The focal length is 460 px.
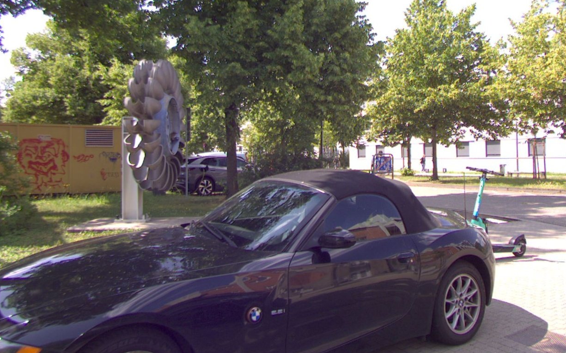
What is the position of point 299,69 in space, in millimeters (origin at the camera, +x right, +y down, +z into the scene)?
(364, -2224, 9827)

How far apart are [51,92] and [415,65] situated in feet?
67.5

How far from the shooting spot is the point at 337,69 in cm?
1036

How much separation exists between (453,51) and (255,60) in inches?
522

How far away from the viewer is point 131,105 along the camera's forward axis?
7827mm

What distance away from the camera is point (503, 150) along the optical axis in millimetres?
40031

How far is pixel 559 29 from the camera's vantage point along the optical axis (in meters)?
16.0

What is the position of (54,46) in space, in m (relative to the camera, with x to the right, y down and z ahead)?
(-14.57, -7.97, 29.09)

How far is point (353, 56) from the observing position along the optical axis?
11135mm

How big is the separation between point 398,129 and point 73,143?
2049 centimetres

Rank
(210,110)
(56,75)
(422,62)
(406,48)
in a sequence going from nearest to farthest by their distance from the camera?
(210,110), (406,48), (422,62), (56,75)

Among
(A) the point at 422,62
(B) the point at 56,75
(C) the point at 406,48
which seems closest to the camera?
(C) the point at 406,48

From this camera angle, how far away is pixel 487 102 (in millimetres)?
20991

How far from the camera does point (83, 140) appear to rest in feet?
57.0

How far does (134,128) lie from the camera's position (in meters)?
7.83

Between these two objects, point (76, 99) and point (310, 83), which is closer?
point (310, 83)

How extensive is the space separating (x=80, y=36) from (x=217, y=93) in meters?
20.6

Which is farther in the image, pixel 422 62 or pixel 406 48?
pixel 422 62

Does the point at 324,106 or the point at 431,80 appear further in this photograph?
the point at 431,80

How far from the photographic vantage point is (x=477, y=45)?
863 inches

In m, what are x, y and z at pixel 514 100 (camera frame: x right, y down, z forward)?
(10.30, -3.26, 19.99)

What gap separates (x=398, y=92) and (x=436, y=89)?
178 centimetres

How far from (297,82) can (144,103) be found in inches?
145
